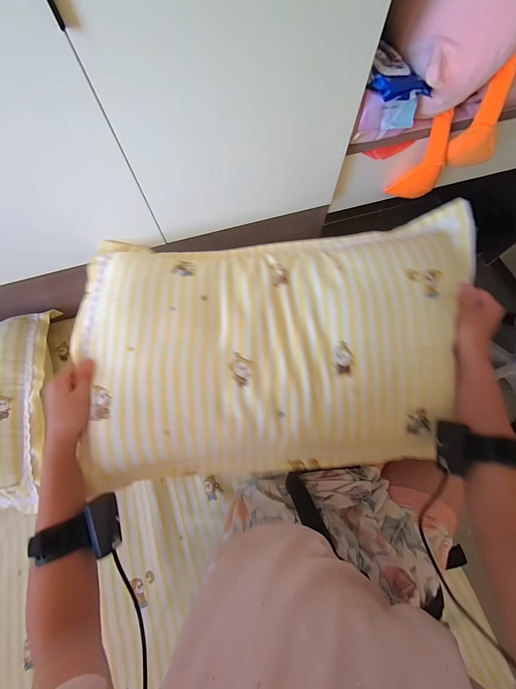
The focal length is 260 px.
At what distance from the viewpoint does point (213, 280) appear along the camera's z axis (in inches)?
17.73

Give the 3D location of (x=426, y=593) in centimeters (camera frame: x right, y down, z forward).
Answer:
(27.7, 40.9, 42.5)

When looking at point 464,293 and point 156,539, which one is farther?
point 156,539

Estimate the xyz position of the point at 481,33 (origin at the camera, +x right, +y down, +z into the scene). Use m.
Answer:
(0.302, -0.421, 0.350)

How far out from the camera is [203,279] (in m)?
0.449

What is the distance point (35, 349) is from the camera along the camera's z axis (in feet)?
1.821

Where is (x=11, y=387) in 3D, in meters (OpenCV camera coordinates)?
(-0.485, 0.085, 0.509)

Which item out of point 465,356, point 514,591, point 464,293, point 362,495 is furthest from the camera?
point 362,495

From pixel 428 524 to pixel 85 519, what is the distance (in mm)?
541

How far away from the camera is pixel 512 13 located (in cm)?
34.1

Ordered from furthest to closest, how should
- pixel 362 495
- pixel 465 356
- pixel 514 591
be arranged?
pixel 362 495 → pixel 465 356 → pixel 514 591

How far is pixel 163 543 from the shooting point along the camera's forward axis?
1.690 ft

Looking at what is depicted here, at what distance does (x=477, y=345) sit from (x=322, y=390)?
0.239 m

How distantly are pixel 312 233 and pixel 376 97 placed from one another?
10.42 inches

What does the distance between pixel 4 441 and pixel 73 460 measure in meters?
0.220

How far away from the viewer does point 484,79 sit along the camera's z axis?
0.401 meters

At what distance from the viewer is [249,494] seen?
49.2 centimetres

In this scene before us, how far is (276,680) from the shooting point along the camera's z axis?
0.176m

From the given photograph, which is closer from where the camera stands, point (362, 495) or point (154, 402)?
point (154, 402)

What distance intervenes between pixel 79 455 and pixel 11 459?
20.8 centimetres

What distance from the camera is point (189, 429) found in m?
0.384

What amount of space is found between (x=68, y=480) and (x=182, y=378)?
0.201 m

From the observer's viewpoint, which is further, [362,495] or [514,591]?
[362,495]
